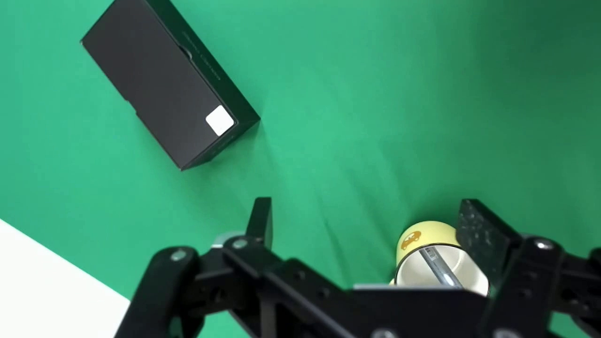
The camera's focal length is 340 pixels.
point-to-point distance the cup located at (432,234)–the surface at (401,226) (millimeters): 65
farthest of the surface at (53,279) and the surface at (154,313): surface at (53,279)
